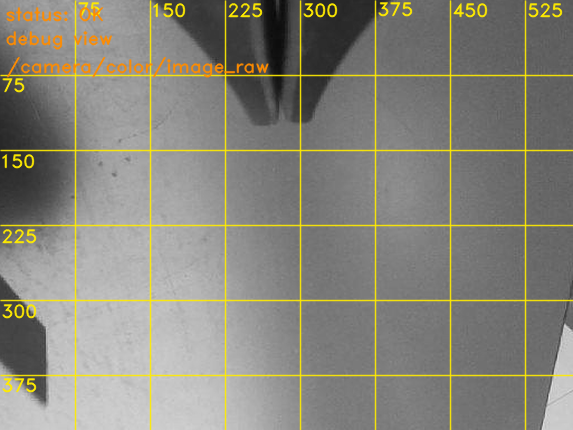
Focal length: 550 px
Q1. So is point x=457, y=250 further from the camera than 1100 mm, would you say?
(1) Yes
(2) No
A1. 2

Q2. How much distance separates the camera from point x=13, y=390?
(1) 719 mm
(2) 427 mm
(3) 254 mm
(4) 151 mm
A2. 2

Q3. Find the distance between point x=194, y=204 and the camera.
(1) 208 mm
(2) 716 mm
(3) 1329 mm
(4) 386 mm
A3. 4

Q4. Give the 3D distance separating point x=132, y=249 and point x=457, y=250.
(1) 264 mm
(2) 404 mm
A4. 1

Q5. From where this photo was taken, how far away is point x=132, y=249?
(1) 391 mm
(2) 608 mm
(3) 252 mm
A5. 1

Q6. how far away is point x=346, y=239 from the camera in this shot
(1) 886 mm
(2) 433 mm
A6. 2

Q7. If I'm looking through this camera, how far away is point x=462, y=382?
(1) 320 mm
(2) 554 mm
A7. 2

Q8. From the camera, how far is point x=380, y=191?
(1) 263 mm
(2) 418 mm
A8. 2

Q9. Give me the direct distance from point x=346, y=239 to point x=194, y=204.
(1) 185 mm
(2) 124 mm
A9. 2

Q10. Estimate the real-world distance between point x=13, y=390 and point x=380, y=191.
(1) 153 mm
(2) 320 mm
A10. 2

